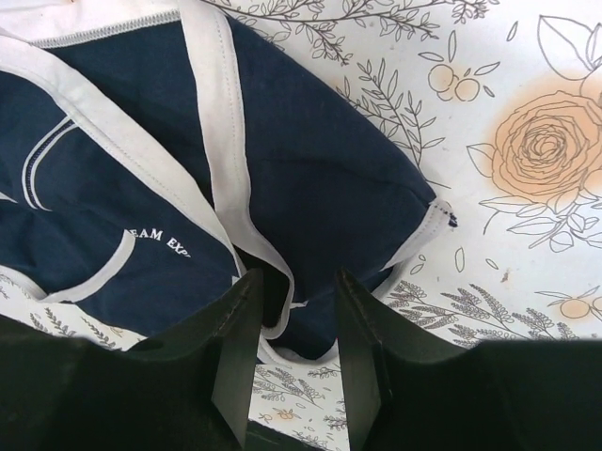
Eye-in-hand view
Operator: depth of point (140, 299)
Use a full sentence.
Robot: The depth of point (140, 299) is 20.9cm.
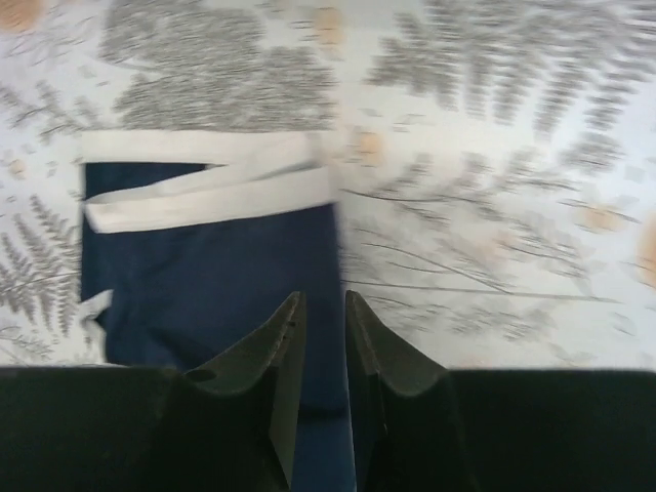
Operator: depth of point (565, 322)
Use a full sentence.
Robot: The depth of point (565, 322) is 19.2cm.
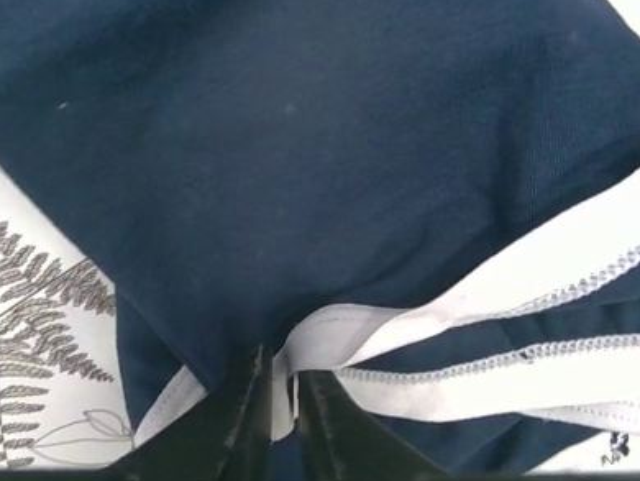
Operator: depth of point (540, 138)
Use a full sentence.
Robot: The depth of point (540, 138) is 11.8cm.
